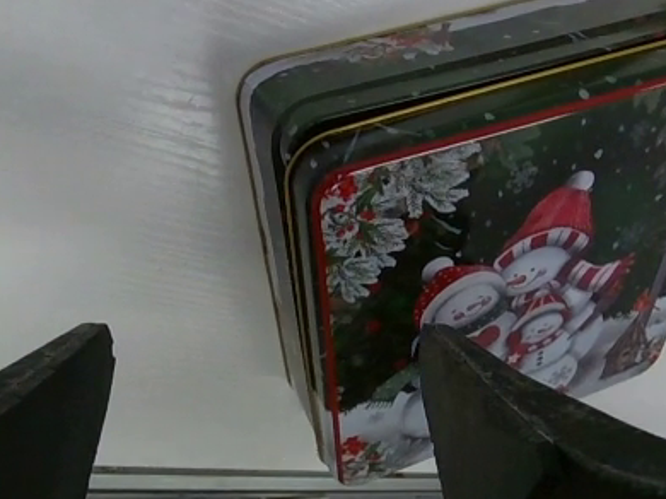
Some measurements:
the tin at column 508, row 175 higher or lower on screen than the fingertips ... higher
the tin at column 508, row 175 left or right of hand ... right
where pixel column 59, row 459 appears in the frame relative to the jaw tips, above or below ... below
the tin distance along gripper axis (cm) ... 7.1
